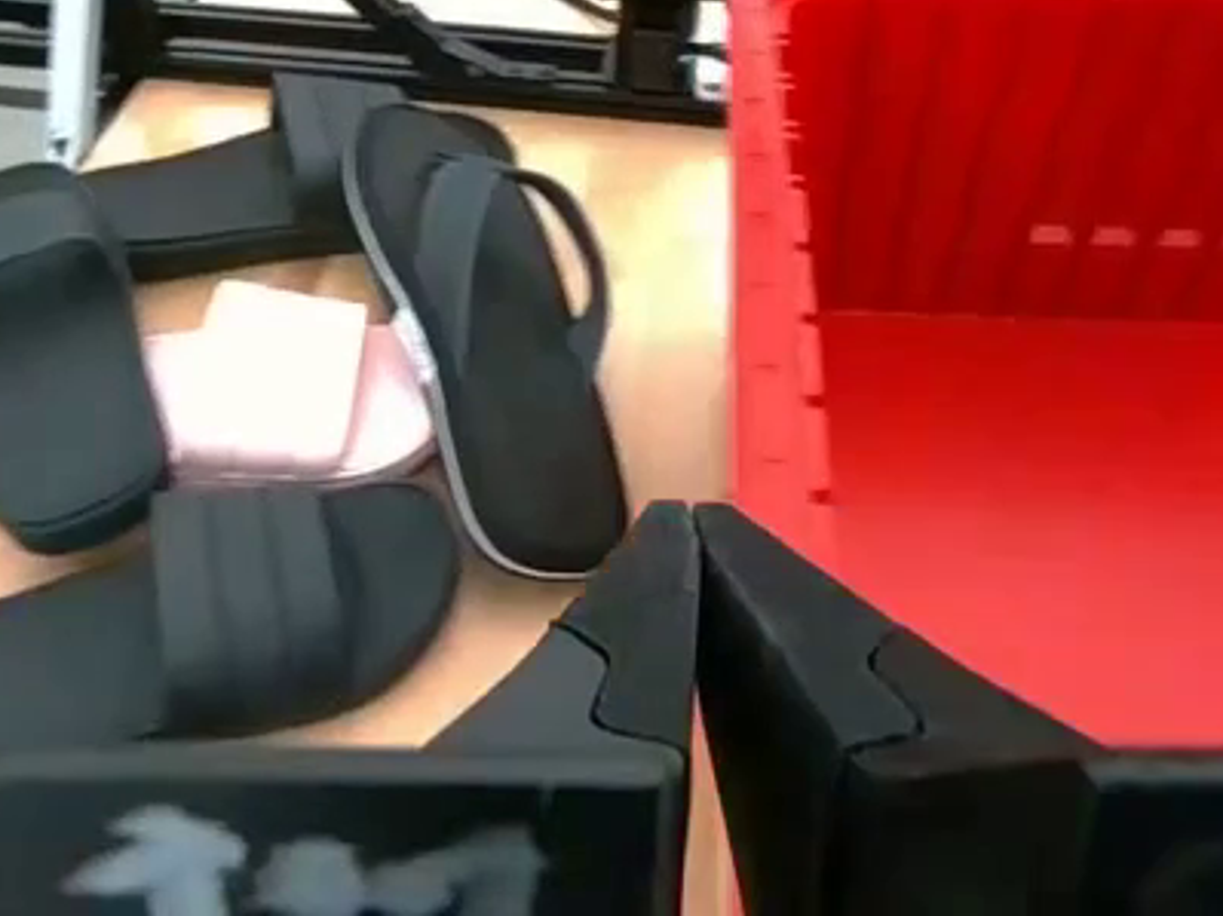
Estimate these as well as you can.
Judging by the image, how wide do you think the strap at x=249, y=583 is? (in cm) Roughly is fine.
7cm, roughly.
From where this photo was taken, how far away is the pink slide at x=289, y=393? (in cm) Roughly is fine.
Depth: 46cm.
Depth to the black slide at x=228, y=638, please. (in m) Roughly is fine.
About 0.37m from the camera.
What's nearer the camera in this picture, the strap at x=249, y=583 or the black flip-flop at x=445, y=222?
The strap is closer to the camera.
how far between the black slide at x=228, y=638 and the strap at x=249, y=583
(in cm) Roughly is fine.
My estimate is 2cm.
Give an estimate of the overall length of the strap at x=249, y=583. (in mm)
Approximately 93mm.
